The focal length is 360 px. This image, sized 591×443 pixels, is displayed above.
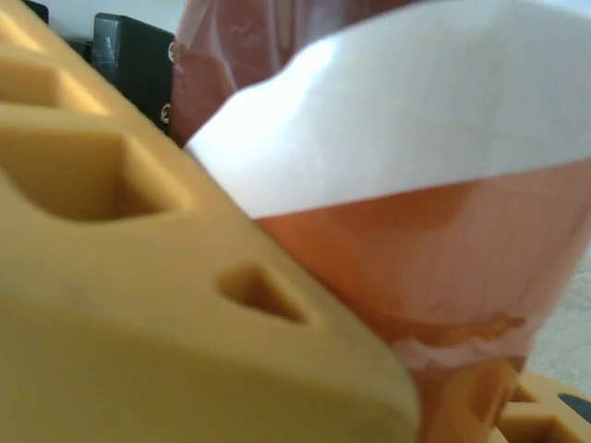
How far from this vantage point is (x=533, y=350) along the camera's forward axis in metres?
0.434

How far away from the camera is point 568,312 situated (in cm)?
47.0

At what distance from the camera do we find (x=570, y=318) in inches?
18.18
